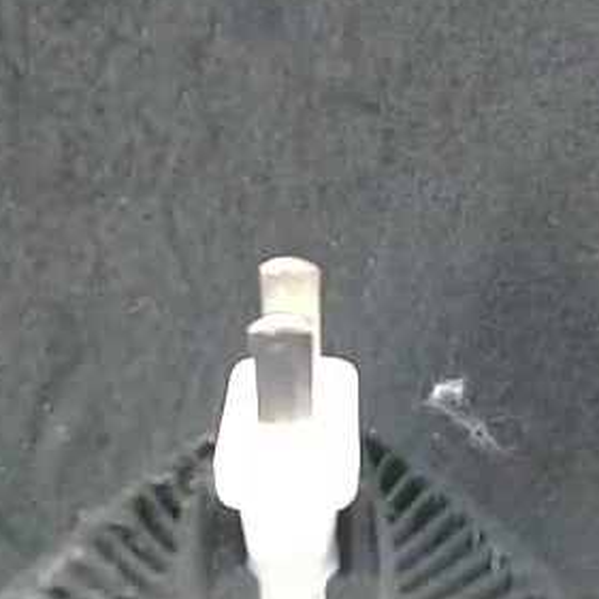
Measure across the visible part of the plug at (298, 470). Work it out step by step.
True size ≈ 1.7 cm
Endpoints: (217, 455), (357, 481)
Size in pixels = √((357 - 217)² + (481 - 455)²) = 142 px
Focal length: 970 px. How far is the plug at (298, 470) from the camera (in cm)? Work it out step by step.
Distance = focal length · true size / size in pixels = 970 · 1.7 / 142 = 11.6 cm
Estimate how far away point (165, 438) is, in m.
0.171
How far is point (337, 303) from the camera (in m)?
0.174
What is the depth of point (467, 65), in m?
0.177
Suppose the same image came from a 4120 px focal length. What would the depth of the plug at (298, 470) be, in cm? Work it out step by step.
Distance = focal length · true size / size in pixels = 4120 · 1.7 / 142 = 49.3 cm
